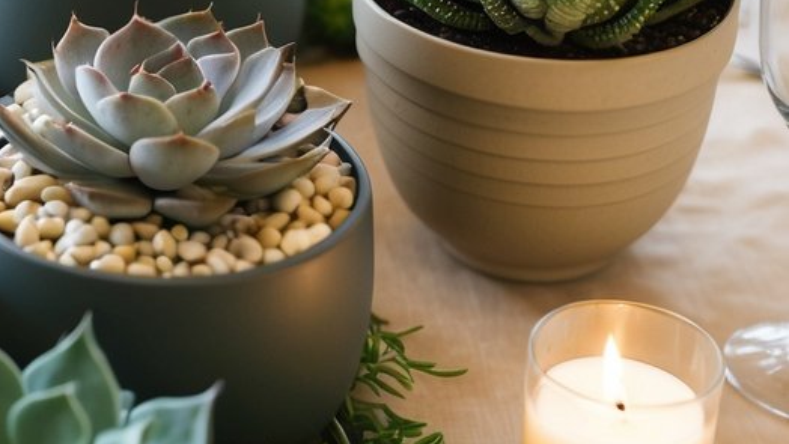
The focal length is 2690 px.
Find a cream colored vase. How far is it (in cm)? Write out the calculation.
Pixel: (535, 139)
Edge pixels: (374, 121), (696, 157)
Size in pixels = sqrt((696 - 374)^2 + (157 - 121)^2) = 324 px
Physical size ≈ 13.6 cm
Depth = focal length * physical size / size in pixels = 2690 * 13.6 / 324 = 112.9 cm
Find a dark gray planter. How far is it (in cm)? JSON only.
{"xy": [191, 322], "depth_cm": 98.3}
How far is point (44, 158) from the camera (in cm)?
101.6
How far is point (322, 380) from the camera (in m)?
1.012
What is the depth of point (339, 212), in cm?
103.4
